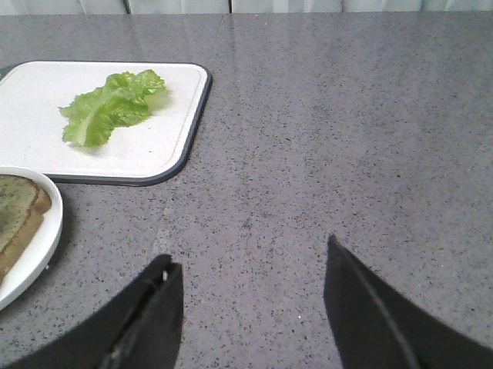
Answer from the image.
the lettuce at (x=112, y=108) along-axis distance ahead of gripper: 37 cm.
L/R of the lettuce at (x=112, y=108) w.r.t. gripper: Left.
